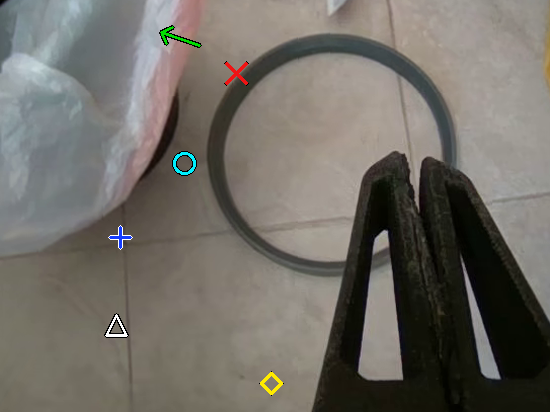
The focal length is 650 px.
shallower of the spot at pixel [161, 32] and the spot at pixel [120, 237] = The spot at pixel [161, 32]
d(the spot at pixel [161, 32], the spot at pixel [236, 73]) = 22.6 centimeters
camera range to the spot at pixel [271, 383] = 64.7 centimeters
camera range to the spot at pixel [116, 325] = 68.3 centimeters
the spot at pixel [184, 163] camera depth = 70.7 centimeters
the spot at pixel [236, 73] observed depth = 71.6 centimeters
